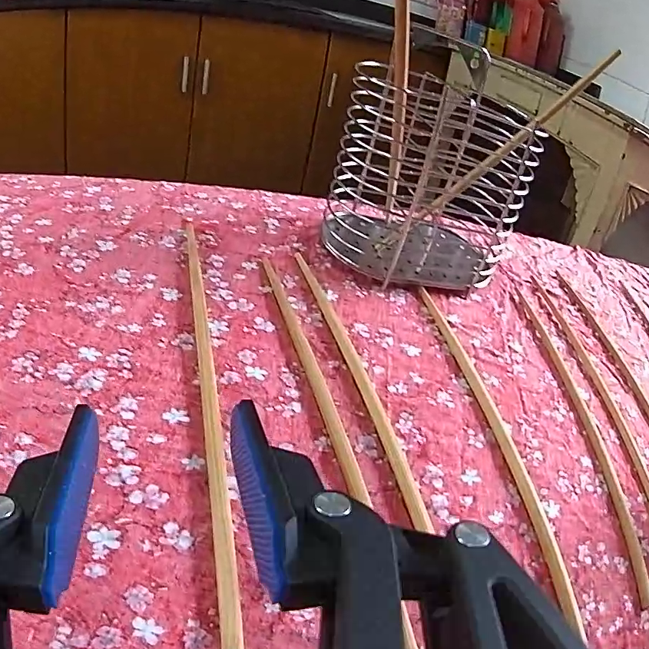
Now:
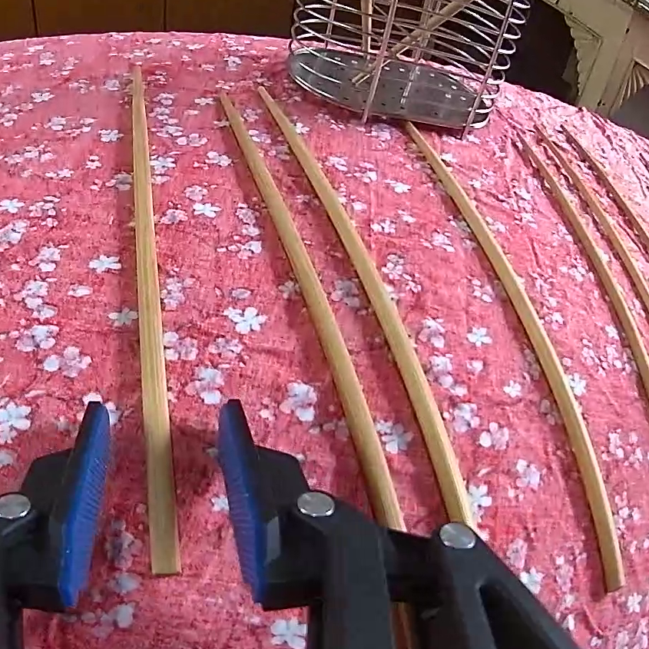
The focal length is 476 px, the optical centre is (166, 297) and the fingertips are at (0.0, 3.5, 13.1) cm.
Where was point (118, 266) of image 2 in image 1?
[187, 419]
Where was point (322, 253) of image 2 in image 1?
[349, 412]
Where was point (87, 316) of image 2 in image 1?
[164, 460]
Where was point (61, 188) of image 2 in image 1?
[132, 342]
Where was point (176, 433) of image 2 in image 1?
[237, 555]
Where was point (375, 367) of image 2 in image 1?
[388, 505]
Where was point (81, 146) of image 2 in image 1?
[146, 302]
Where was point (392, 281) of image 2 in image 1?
[403, 435]
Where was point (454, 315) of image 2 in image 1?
[451, 460]
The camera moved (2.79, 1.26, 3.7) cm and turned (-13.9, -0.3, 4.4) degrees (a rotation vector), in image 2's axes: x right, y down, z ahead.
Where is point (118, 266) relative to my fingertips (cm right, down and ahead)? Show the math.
Match in image 1: (187, 419)
Lens distortion: small
Without the rotation = (187, 419) rotated by (13.9, 0.3, -4.4) degrees = (193, 299)
Parallax in x = 193 - 118 = 75 px
Pixels from centre = 193 - 166 = 27 px
Depth = (focal length × move right - pixels from centre × move ahead) / parallax = (476 × 2.79 - 27 × 3.7) / 75 = (1328.04 - 99.9) / 75 = 1228.14 / 75 = 16.4 cm
Right of the camera = (x - centre x) × depth / focal length = (118 - 166) × 16.4 / 476 = -1.7 cm
Down from the camera = (y - centre y) × depth / focal length = (266 - 297) × 16.4 / 476 = -1.1 cm
Offset = (right, down, depth) - fingertips = (-1.7, -1.1, 16.4) - (0.0, 3.5, 13.1) = (-1.7, -4.6, 3.3) cm
Between the fingers? no
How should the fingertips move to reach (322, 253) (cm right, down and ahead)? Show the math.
Match in image 1: (349, 412)
Lens distortion: too large to triangulate
Estimated depth ≈ 16.8 cm
Right of the camera ≈ 5.8 cm
Down from the camera ≈ -1.6 cm
Offset = (right, down, depth) - fingertips = (5.8, -1.6, 16.8) - (0.0, 3.5, 13.1) = (5.8, -5.1, 3.7) cm
Between the fingers? no
